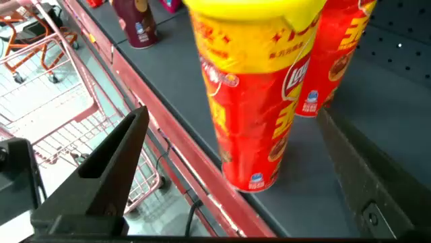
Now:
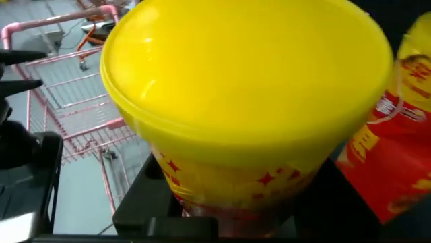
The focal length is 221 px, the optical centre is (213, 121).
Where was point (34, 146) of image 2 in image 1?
[2, 154]
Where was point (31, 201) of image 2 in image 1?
[21, 203]
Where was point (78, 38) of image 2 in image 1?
[0, 49]
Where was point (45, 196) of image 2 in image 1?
[34, 194]
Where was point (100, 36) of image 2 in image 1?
[24, 40]
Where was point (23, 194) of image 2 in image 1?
[9, 200]
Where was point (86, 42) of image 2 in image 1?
[11, 50]
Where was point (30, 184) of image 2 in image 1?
[12, 189]
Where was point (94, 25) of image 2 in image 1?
[13, 29]
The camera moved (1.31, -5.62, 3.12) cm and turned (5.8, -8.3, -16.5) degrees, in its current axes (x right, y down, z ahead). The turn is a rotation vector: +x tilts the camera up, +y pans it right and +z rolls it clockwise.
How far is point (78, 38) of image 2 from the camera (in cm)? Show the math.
In image 1: (0, 49)
Lens distortion: small
Without the rotation = (0, 49) rotated by (-5.8, 8.3, 16.5) degrees = (81, 34)
Disparity in y = 34 - 38 = -4 px, too small to triangulate
Estimated depth: about 235.3 cm
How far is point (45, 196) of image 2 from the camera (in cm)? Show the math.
In image 1: (34, 194)
Lens distortion: small
Without the rotation = (34, 194) rotated by (-5.8, 8.3, 16.5) degrees = (63, 164)
Disparity in y = 164 - 196 = -32 px
Pixels from centre = 164 - 121 = 43 px
Depth = (focal length * move down - pixels from centre * move ahead) / disparity = (221 * (-5.62) - 43 * 3.12) / (-32) = (-1242.02 - 134.16) / (-32) = -1376.18 / (-32) = 43.0 cm
